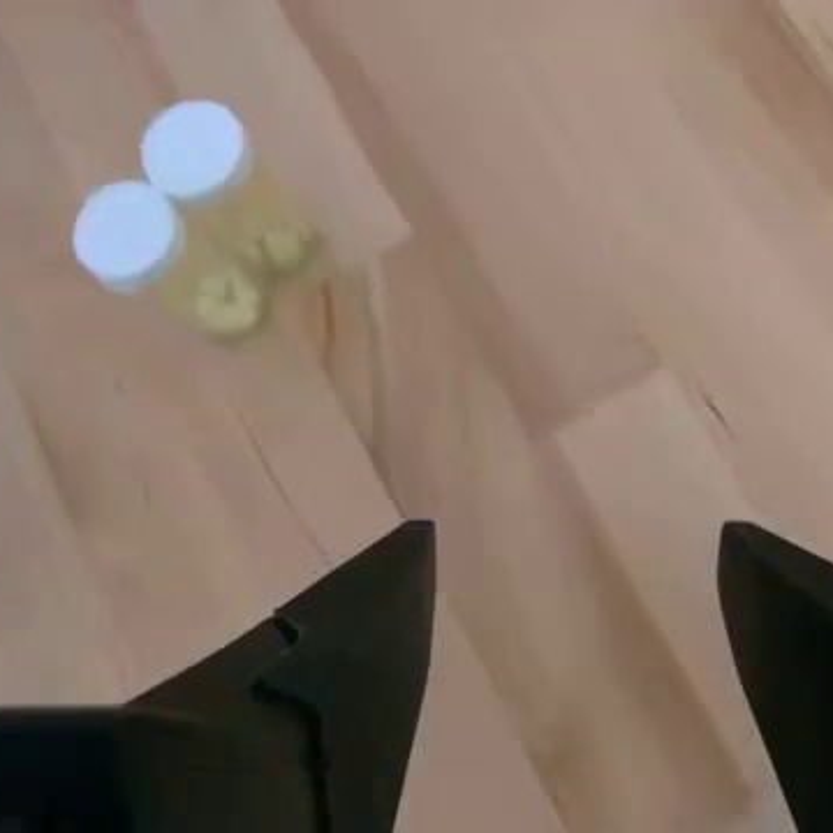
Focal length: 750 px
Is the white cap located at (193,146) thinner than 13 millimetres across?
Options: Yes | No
No
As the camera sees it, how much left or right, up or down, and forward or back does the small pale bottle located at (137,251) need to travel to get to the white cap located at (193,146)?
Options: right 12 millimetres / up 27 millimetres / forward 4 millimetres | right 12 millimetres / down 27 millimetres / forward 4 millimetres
right 12 millimetres / up 27 millimetres / forward 4 millimetres
